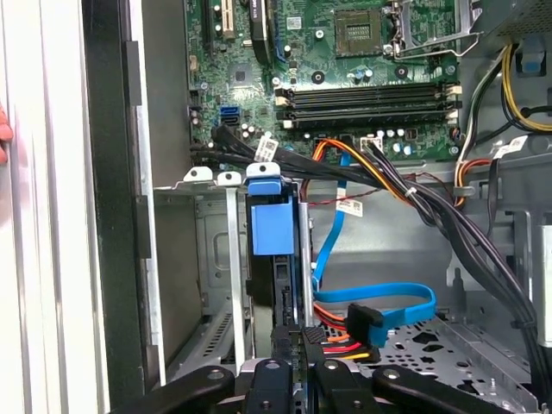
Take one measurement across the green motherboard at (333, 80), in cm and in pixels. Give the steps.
Real size ≈ 24.6 cm
Opposite edges: (189, 80), (457, 80)
Size in pixels = 457 - 189 = 268 px
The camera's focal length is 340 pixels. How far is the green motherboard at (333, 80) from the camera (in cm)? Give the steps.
Distance = focal length * real size / size in pixels = 340 * 24.6 / 268 = 31.2 cm
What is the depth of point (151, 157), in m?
0.175
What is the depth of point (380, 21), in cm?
30.9
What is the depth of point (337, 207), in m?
0.269
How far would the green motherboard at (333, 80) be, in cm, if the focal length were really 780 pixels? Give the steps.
Distance = focal length * real size / size in pixels = 780 * 24.6 / 268 = 71.6 cm
